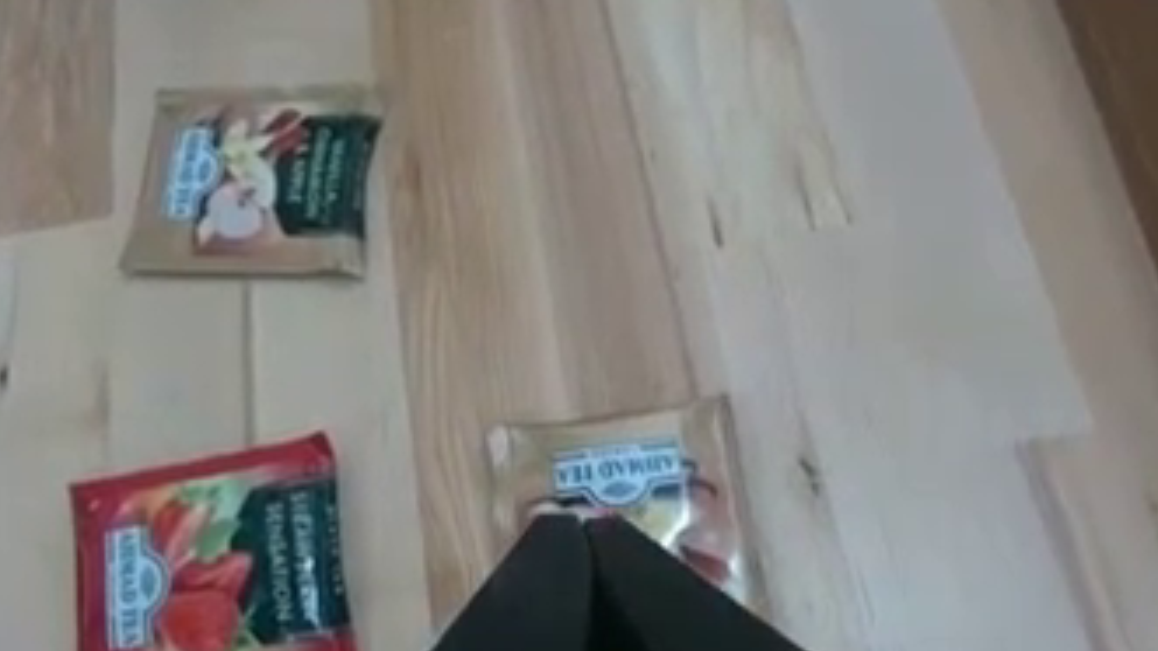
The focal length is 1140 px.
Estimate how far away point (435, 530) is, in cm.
30.2
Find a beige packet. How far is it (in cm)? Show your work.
Position in the image: (264, 148)
Edge pixels: (145, 182), (369, 182)
Apparent size = 369 - 145 = 224 px
Actual size ≈ 7.1 cm
Depth = focal length × actual size / apparent size = 1140 × 7.1 / 224 = 36.1 cm
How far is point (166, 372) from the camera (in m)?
0.33
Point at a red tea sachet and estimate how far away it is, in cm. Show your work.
Position in the image: (215, 614)
Edge pixels: (80, 599), (339, 556)
Apparent size = √((339 - 80)² + (599 - 556)²) = 263 px
Actual size ≈ 7.1 cm
Depth = focal length × actual size / apparent size = 1140 × 7.1 / 263 = 30.8 cm
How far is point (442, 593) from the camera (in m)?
0.29
